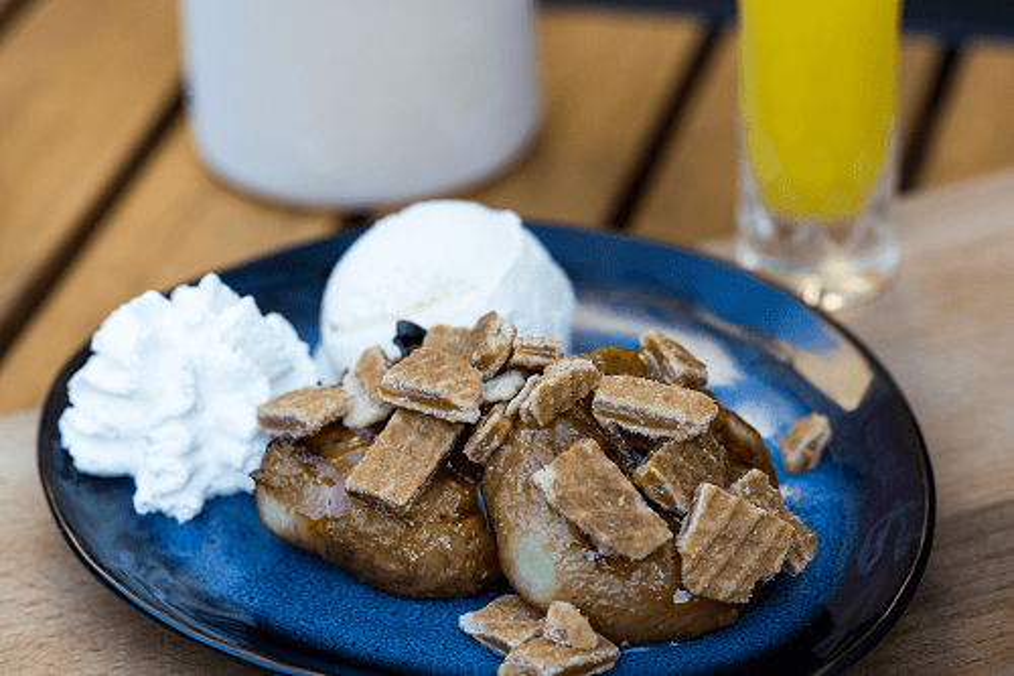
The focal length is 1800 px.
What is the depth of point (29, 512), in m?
0.448
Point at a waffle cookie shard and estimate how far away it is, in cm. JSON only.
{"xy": [601, 502], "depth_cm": 37.9}
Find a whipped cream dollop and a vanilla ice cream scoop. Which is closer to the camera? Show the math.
Whipped cream dollop: pixel (181, 394), depth ≈ 43.6 cm
Vanilla ice cream scoop: pixel (441, 279), depth ≈ 48.3 cm
Depths: 43.6 < 48.3
Closer: whipped cream dollop
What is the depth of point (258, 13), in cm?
55.6
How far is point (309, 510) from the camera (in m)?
0.405
